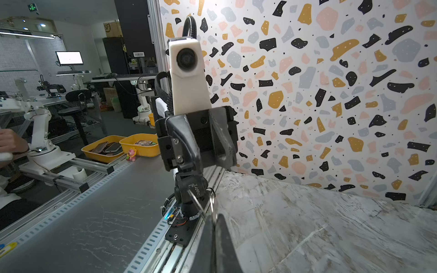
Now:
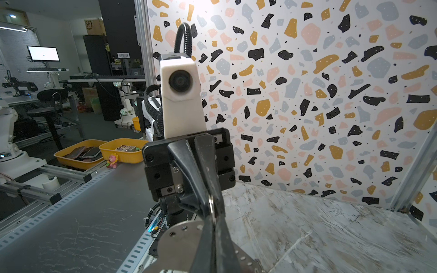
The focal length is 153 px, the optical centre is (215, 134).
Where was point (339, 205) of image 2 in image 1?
[358, 200]
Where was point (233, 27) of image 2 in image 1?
[244, 18]
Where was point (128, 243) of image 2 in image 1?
[146, 228]
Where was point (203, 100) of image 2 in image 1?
[215, 94]
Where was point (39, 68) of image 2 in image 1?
[66, 71]
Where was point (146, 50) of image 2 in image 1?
[159, 47]
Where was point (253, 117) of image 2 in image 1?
[265, 109]
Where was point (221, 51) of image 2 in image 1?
[232, 44]
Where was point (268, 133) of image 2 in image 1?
[281, 125]
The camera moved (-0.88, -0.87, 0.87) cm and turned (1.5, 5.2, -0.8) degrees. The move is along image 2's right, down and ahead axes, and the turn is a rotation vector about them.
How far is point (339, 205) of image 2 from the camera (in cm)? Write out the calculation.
Match in image 1: (358, 200)
Lens distortion: small, but non-square pixels can throw off triangulation
Depth ≈ 56.5 cm
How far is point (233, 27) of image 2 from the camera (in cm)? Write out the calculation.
Match in image 1: (244, 18)
Lens distortion: small, but non-square pixels can throw off triangulation
Depth ≈ 55.7 cm
